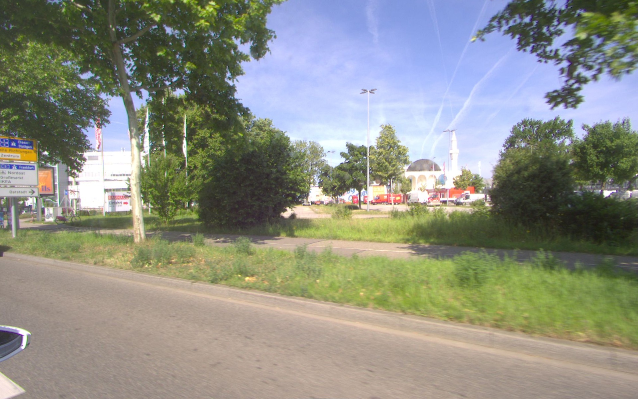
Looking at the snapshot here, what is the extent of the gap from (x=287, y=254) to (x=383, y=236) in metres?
4.89

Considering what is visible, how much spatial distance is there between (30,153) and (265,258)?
638 inches

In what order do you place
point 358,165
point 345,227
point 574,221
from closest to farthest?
1. point 574,221
2. point 345,227
3. point 358,165

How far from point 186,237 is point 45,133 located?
12332 mm

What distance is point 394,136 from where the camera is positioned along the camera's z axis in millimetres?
22088

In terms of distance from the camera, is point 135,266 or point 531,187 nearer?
point 135,266

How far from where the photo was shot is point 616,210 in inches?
397

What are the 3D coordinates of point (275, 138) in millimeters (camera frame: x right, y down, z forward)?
(-2462, -3662, 18469)

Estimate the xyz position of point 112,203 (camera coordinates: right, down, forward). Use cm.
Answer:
(-2231, -25, 3510)

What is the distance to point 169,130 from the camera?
14121 mm

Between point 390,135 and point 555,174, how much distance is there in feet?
39.0

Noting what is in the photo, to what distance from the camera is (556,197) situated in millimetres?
11361

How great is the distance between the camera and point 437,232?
12753mm

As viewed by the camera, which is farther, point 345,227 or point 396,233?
point 345,227

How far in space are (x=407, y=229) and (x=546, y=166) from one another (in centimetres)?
525

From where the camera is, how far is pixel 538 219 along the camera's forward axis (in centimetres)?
1171

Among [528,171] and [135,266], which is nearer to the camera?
[135,266]

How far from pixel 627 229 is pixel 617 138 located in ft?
68.7

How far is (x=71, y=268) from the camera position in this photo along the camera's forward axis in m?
8.62

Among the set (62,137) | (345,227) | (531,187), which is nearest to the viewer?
(531,187)

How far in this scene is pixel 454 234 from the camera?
41.4 feet

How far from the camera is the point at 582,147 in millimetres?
26744

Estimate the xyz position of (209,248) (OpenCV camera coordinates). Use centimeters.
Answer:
(-353, 133, 1046)
